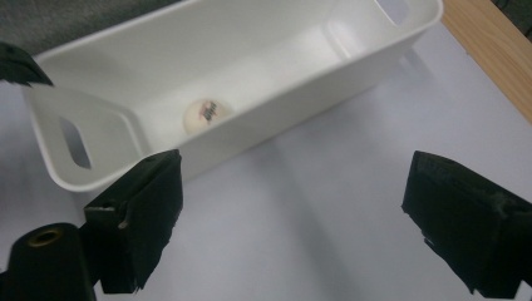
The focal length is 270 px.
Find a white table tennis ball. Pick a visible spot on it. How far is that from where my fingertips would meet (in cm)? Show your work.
Where the fingertips would meet: pixel (287, 166), depth ≈ 11.2 cm
White table tennis ball: pixel (206, 110), depth ≈ 22.6 cm
Ahead = object depth − fingertip depth = 22.6 − 11.2 = 11.4 cm
Right of the fingertips ≈ -5.8 cm
Down from the fingertips ≈ -3.9 cm
Distance = √(ahead² + right² + down²) = √(11.4² + (-5.8)² + (-3.9)²) = 13.4 cm
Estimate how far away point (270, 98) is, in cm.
16.7
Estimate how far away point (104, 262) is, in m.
0.062
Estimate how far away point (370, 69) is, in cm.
21.5
